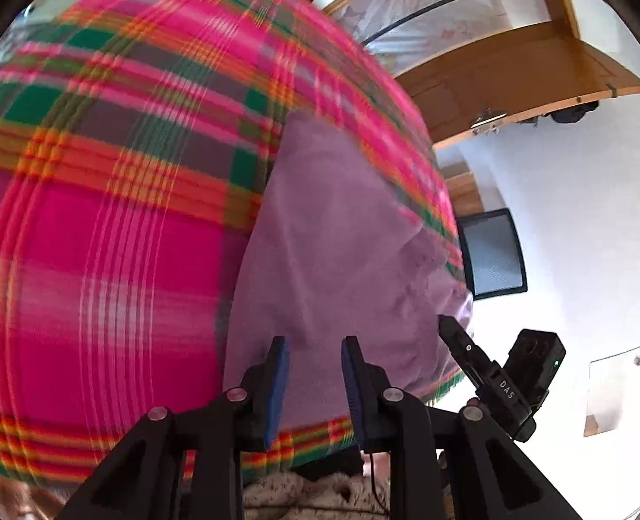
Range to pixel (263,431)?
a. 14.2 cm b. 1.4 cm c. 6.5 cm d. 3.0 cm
c.
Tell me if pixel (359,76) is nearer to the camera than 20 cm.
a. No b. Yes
a.
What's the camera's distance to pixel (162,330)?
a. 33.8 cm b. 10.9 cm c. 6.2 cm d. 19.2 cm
b.
